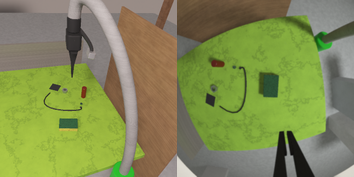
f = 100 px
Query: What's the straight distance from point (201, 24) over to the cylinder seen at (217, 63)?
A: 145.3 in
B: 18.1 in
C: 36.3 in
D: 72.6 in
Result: B: 18.1 in
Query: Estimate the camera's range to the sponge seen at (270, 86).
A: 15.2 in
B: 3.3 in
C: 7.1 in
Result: A: 15.2 in
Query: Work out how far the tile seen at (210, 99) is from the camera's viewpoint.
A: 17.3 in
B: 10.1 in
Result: A: 17.3 in
